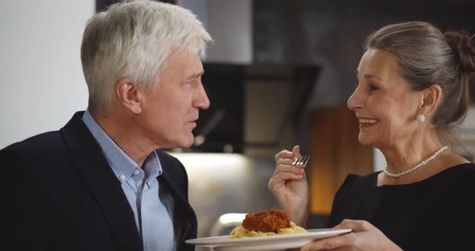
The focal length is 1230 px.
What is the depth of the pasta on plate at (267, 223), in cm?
184.3
